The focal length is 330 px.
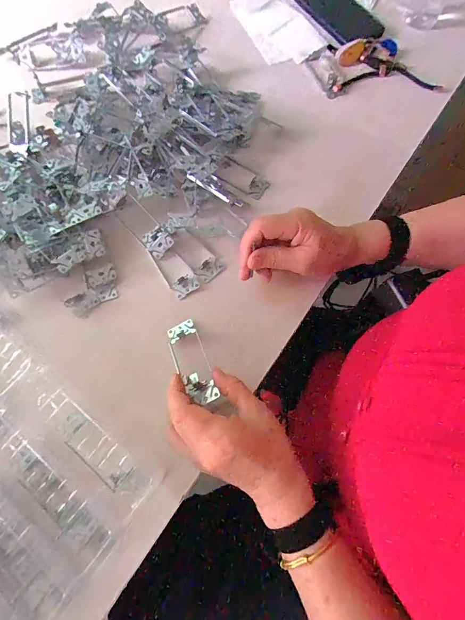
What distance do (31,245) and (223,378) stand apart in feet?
0.905

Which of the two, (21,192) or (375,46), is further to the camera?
(375,46)

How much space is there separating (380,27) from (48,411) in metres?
0.711

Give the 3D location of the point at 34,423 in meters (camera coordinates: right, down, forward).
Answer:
(-0.200, 0.115, 0.332)

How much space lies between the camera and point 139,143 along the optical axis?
0.413 meters

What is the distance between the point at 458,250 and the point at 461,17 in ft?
1.474

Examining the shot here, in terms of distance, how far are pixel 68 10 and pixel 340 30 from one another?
59.9cm

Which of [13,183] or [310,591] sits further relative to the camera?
[13,183]

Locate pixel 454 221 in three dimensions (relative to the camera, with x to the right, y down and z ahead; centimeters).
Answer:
(24.8, -9.9, 36.6)

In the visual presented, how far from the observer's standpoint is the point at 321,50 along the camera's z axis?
1.689 feet

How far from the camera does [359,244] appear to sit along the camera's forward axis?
36.1cm

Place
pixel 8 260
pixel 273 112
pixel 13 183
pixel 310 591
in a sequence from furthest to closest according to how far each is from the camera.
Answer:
pixel 273 112 > pixel 13 183 > pixel 8 260 > pixel 310 591

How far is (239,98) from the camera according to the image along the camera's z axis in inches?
18.99

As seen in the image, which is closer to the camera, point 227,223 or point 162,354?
point 162,354

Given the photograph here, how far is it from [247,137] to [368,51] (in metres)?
0.248

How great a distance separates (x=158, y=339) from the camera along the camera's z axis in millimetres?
395

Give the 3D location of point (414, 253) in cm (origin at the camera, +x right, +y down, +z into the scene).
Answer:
(21.4, -6.7, 38.5)

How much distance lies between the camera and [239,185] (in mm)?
452

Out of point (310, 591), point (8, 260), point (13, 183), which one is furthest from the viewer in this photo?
point (13, 183)

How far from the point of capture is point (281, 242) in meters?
0.356

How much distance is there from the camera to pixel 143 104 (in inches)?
18.38

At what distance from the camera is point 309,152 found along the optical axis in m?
0.498

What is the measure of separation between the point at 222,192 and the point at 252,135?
10.8cm
